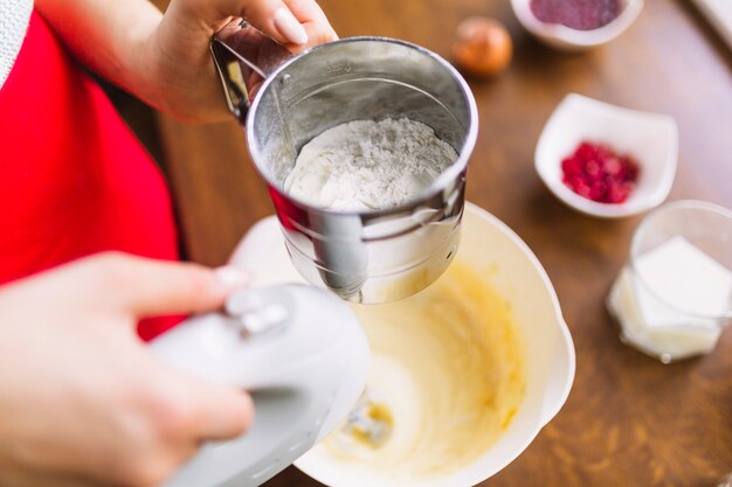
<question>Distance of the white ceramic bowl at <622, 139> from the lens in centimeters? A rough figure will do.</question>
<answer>71 centimeters.</answer>
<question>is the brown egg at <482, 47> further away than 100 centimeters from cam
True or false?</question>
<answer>False.</answer>
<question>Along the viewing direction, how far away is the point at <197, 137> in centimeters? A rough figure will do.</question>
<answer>74 centimeters.</answer>
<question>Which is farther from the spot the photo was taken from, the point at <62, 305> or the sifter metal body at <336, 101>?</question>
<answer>The sifter metal body at <336, 101>.</answer>
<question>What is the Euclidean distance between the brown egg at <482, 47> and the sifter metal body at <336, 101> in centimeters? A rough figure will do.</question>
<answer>25 centimeters.</answer>
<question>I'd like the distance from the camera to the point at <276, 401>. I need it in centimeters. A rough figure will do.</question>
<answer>46 centimeters.</answer>
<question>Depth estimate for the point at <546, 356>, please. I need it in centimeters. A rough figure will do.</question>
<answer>58 centimeters.</answer>
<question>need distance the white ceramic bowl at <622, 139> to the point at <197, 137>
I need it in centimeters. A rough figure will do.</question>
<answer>32 centimeters.</answer>
